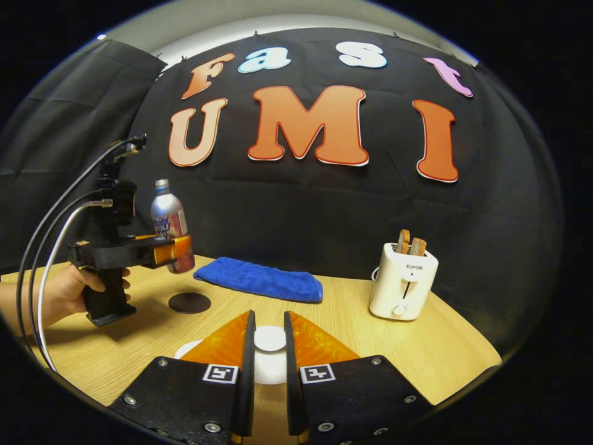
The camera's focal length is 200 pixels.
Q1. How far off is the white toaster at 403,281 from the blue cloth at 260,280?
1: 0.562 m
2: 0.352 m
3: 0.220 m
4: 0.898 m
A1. 2

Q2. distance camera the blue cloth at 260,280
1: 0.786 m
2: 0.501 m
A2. 2

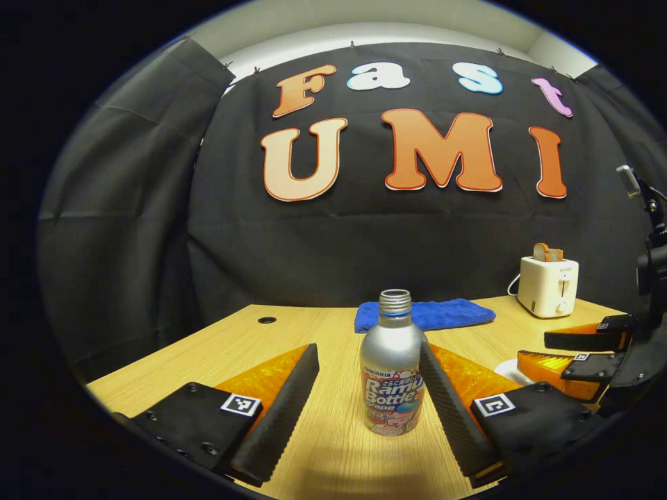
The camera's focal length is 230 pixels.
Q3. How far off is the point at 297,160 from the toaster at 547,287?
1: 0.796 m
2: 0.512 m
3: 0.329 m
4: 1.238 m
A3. 1

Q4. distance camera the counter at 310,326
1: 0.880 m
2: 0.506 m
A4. 2

